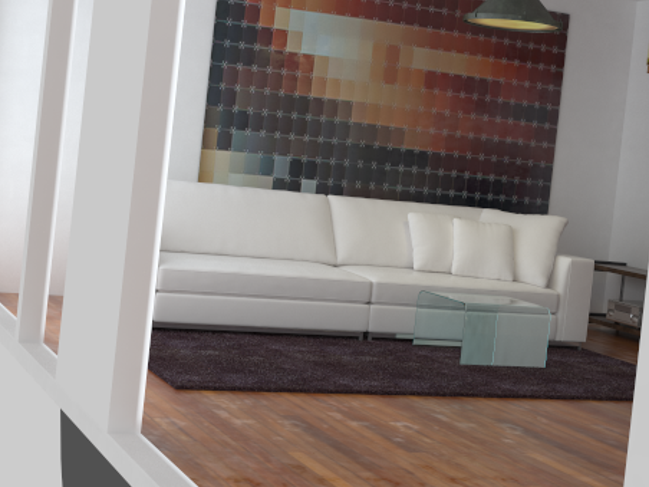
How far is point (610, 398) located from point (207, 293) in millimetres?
2240

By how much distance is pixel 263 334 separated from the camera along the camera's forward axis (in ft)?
24.1

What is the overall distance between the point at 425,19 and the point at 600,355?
2705 mm

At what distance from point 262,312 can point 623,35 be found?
4148 mm

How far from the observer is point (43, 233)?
5351 millimetres

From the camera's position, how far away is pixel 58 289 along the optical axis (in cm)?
821

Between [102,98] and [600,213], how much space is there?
20.4ft

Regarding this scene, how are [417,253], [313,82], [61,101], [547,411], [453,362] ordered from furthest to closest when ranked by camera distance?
[313,82]
[417,253]
[453,362]
[547,411]
[61,101]

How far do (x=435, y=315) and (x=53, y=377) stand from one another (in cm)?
331

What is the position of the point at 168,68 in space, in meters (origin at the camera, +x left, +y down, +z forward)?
(0.48, -0.54, 3.88)

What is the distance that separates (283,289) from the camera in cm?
726

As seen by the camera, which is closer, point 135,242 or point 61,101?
point 135,242

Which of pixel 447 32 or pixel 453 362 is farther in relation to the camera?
pixel 447 32

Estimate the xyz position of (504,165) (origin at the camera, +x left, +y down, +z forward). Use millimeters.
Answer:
(-1332, -575, 9412)

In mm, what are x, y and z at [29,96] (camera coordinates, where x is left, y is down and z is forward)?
(1867, -927, 7999)

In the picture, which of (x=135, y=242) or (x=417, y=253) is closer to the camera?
(x=135, y=242)

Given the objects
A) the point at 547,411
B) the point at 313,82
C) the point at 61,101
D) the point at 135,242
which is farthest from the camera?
the point at 313,82

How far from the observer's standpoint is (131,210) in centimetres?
389

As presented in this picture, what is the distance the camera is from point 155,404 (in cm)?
523

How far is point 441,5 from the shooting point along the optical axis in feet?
29.8

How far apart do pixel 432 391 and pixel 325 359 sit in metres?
0.77

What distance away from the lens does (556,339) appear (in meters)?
8.05

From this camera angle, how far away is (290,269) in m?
7.36
